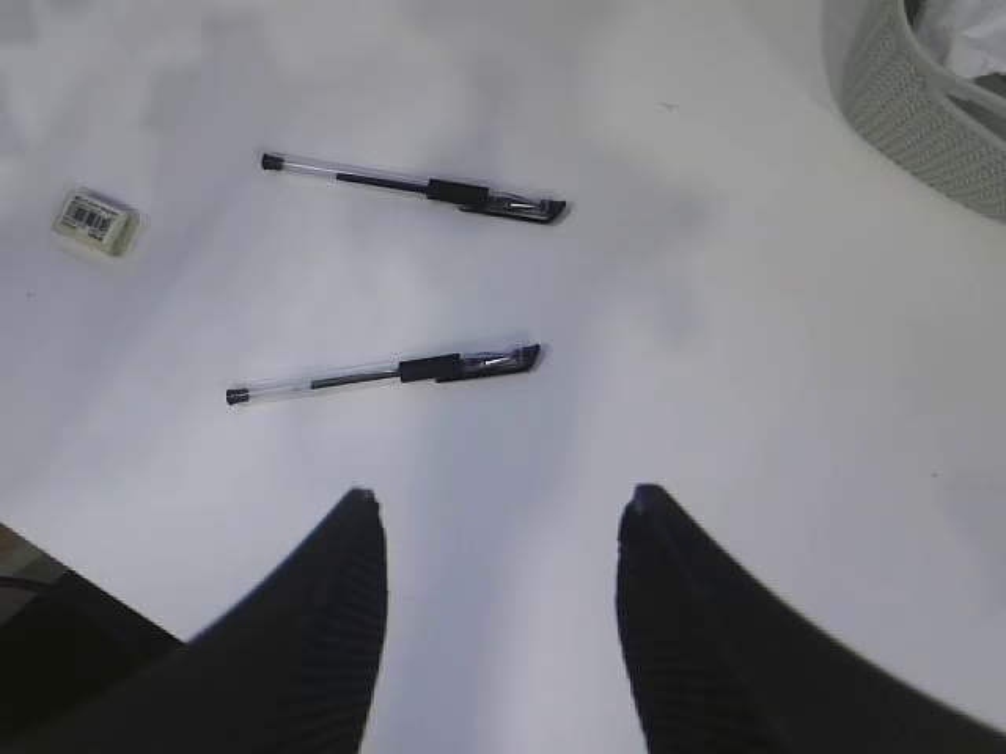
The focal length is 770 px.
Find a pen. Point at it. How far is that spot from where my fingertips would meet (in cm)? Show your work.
Where the fingertips would meet: pixel (498, 509), depth ≈ 12.1 cm
Pen: pixel (473, 197), depth ≈ 37.8 cm
Ahead = object depth - fingertip depth = 37.8 - 12.1 = 25.7 cm
Right of the fingertips ≈ -1.5 cm
Down from the fingertips ≈ -9.9 cm
Straight-line distance = √(ahead² + right² + down²) = √(25.7² + (-1.5)² + (-9.9)²) = 27.6 cm
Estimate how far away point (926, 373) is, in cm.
37.0
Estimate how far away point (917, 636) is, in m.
0.357
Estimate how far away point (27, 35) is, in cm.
40.0
